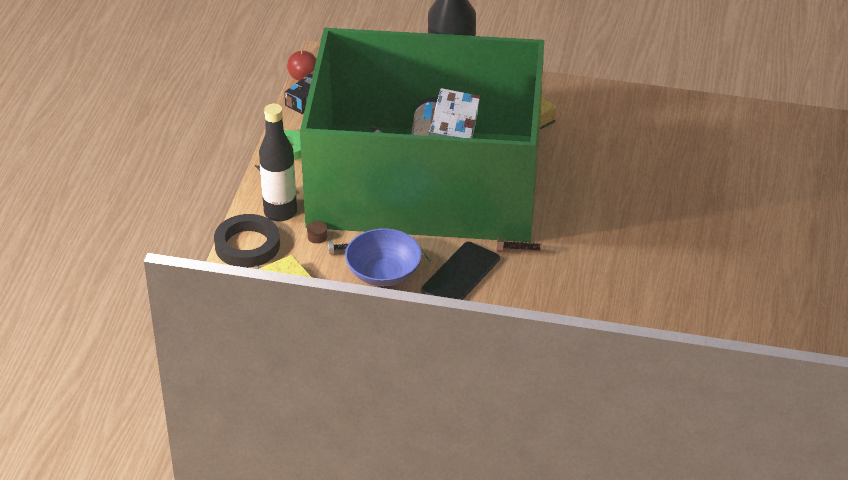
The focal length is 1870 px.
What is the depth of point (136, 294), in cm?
411.1
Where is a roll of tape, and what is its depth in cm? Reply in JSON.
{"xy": [247, 255], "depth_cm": 323.6}
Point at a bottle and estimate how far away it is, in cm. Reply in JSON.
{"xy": [277, 168], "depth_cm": 325.4}
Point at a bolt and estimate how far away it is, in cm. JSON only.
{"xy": [516, 245], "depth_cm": 326.4}
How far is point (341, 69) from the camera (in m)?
3.44
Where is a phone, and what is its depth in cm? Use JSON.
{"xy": [461, 272], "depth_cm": 322.6}
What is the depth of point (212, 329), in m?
3.02
